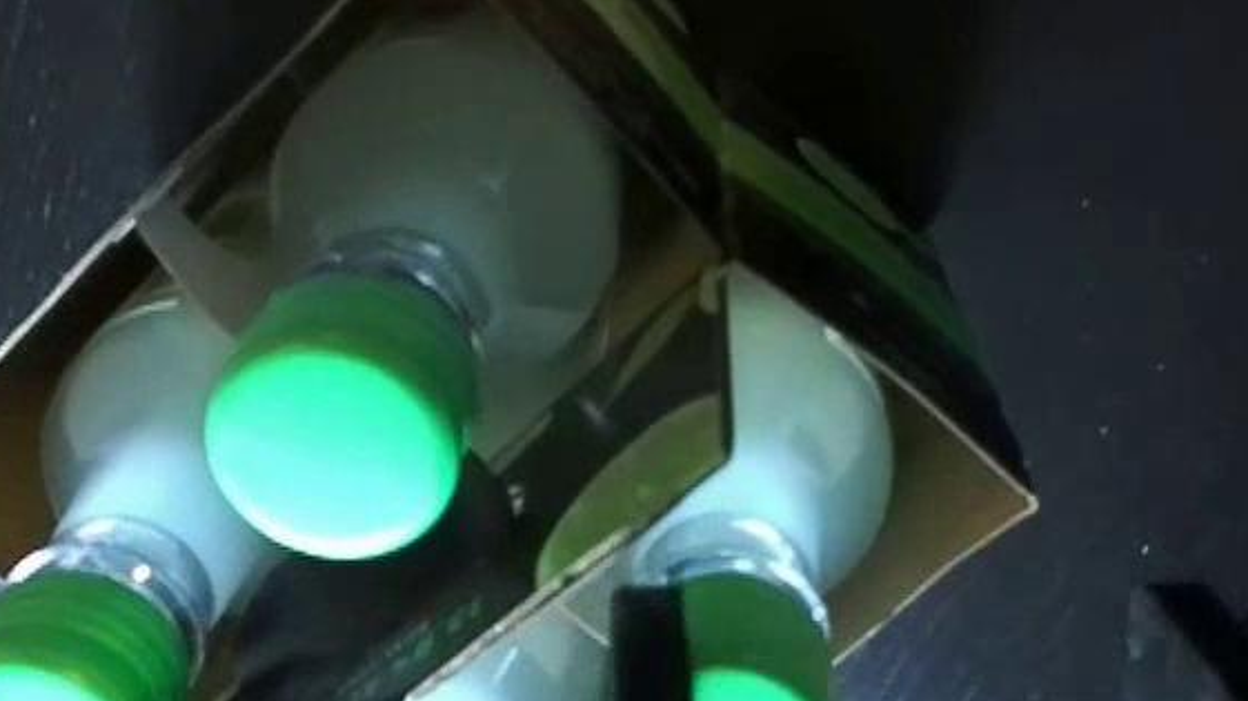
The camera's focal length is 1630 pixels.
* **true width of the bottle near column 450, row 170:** 1.6 inches
